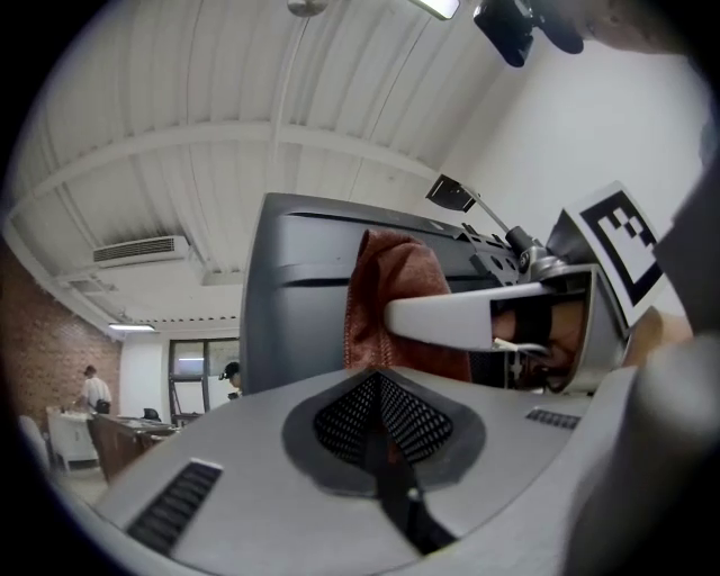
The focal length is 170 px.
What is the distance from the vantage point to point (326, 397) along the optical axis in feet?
0.235

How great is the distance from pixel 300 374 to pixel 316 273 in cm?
11.9

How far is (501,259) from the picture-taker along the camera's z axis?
0.826 feet

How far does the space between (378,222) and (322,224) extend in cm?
11.7

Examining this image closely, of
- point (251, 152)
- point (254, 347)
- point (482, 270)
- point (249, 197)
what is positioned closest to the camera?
point (254, 347)

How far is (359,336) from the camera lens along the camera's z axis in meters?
0.124

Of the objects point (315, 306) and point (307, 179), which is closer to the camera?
point (315, 306)

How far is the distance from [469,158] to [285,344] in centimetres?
169.5

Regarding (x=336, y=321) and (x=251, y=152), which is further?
(x=251, y=152)

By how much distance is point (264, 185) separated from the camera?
122.4 cm

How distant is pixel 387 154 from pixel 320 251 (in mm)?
1400

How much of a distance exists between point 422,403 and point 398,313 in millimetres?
60

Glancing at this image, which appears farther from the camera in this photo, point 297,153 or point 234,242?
point 234,242

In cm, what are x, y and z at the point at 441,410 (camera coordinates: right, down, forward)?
(3.3, 5.3, 5.9)

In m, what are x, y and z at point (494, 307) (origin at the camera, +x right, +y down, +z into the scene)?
(0.067, 0.011, 0.075)

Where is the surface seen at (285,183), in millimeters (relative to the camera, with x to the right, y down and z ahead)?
(-702, -905, 1282)

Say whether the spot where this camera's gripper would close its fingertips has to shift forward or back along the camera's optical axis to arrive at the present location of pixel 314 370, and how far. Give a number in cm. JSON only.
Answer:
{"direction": "forward", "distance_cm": 4.5}

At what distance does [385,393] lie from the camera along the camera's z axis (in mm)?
95

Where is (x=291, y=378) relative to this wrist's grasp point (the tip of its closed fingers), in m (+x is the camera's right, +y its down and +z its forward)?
(-0.079, 0.037, 0.036)

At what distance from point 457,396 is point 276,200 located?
38.7 cm

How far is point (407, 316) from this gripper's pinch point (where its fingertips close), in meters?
0.039

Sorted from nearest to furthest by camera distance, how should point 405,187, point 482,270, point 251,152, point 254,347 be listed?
point 254,347 → point 482,270 → point 251,152 → point 405,187

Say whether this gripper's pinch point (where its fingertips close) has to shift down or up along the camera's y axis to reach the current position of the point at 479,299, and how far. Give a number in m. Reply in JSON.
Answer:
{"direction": "up", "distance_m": 0.046}

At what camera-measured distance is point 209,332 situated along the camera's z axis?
2.549 meters

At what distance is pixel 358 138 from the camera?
3.608ft

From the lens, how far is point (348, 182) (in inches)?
57.03

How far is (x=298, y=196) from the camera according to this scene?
32.9 cm
